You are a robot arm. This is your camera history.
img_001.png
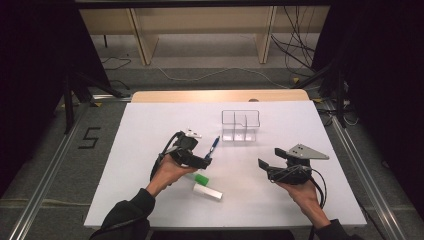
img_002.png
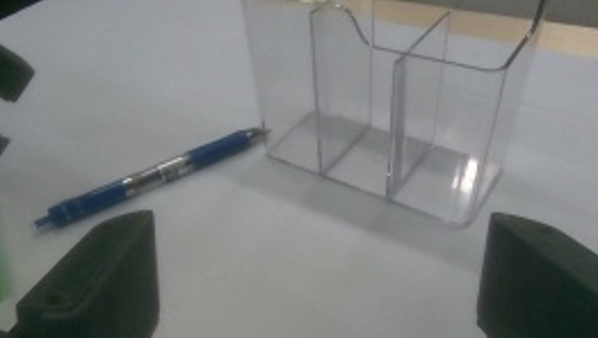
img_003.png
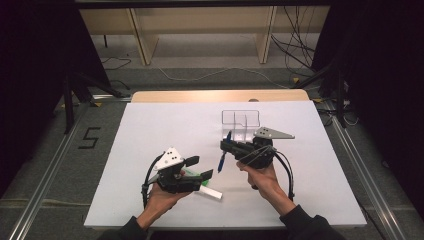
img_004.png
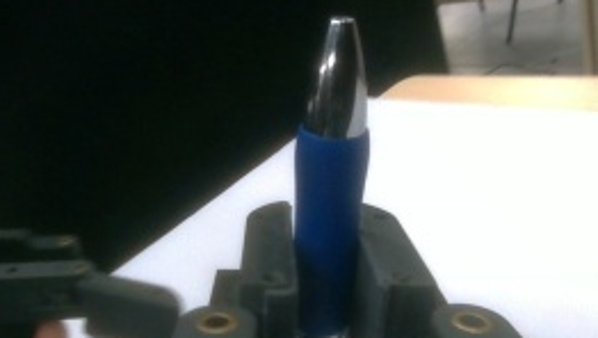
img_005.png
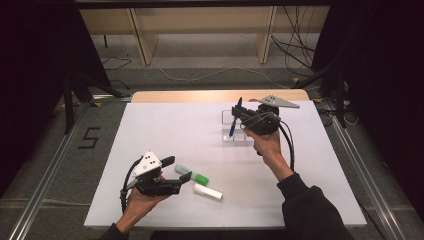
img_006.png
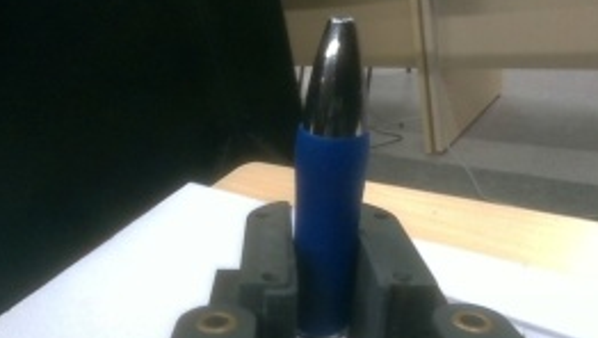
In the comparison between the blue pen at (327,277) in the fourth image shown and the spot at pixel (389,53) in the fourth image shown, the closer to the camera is the blue pen at (327,277) in the fourth image shown.
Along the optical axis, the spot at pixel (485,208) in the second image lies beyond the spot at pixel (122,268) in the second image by 0.184 meters.
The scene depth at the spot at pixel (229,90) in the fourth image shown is 1.214 meters.
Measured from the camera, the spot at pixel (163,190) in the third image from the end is 1.157 meters away.
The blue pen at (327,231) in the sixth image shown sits 0.084 meters from the camera.
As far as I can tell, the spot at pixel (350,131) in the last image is 0.080 meters from the camera.
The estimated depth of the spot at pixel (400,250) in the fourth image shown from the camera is 0.082 meters.
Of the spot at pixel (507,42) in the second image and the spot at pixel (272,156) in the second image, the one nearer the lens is the spot at pixel (507,42) in the second image.
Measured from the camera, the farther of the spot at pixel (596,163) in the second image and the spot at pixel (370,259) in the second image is the spot at pixel (596,163) in the second image.
